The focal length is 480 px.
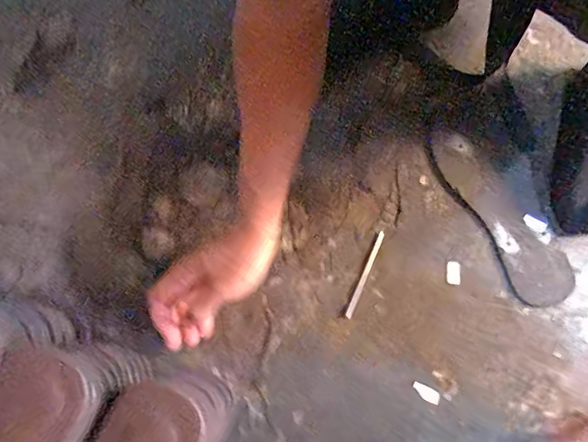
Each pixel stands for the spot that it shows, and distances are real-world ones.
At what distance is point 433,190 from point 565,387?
0.826 feet

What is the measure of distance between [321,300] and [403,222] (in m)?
0.133

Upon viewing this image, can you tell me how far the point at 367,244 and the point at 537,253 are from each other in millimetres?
192

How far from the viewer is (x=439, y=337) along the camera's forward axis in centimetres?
52.2

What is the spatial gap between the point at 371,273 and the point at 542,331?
0.193 meters

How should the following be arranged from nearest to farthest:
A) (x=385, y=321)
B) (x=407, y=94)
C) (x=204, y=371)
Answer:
(x=204, y=371), (x=385, y=321), (x=407, y=94)

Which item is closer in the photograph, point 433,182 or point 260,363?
point 260,363

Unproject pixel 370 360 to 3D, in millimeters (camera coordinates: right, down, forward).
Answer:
(81, 148, 514)

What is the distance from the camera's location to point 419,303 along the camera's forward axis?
0.534 m

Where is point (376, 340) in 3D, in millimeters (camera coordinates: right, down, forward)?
(89, 129, 521)

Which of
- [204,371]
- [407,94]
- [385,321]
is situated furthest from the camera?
[407,94]

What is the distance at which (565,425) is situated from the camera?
1.604 ft

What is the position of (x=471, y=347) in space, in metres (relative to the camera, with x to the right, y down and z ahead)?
(0.190, 0.136, 0.519)

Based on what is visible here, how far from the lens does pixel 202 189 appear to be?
0.581m

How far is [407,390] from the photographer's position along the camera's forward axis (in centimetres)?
50.4

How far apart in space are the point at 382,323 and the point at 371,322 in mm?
12

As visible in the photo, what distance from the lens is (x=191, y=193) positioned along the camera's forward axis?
58.0cm

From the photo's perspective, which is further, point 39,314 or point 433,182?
point 433,182

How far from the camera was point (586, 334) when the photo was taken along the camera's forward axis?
52.2cm

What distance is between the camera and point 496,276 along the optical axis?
0.538 metres

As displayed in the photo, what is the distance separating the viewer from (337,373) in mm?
510

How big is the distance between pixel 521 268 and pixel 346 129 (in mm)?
253
